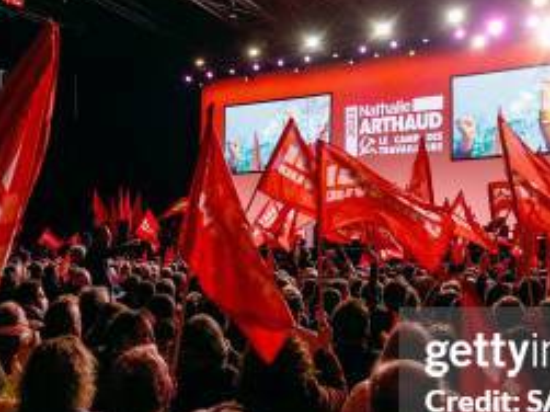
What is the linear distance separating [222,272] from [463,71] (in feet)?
49.1

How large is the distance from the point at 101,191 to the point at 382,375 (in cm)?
2007

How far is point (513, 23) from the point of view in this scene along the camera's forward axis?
1654 cm

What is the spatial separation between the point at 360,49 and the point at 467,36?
9.61 feet

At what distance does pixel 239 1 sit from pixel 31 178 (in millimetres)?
16060

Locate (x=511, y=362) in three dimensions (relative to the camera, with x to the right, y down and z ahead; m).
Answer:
(1.45, 0.97, 4.17)

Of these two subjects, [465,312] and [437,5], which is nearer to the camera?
[465,312]

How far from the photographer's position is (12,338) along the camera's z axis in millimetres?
4022

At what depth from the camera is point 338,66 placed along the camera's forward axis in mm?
19590

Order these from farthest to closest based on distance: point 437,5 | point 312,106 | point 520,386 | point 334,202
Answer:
point 312,106 → point 437,5 → point 334,202 → point 520,386

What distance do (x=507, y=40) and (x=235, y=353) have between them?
1390 cm

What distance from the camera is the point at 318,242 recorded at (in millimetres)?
5173

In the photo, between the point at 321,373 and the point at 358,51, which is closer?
the point at 321,373

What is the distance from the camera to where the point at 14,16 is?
16.2 meters

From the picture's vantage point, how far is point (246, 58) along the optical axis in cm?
2021

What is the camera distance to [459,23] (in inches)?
648

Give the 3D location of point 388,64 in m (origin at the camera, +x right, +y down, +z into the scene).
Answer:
(3.11, -3.84, 18.77)

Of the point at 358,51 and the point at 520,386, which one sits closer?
the point at 520,386

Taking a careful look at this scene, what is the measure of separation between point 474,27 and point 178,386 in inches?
605

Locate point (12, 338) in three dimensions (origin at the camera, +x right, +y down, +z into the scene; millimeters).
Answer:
(-1555, 788, 4022)

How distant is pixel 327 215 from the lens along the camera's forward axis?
639 centimetres

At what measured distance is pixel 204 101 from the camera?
72.5 ft

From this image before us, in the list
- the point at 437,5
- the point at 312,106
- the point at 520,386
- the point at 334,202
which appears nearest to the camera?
the point at 520,386
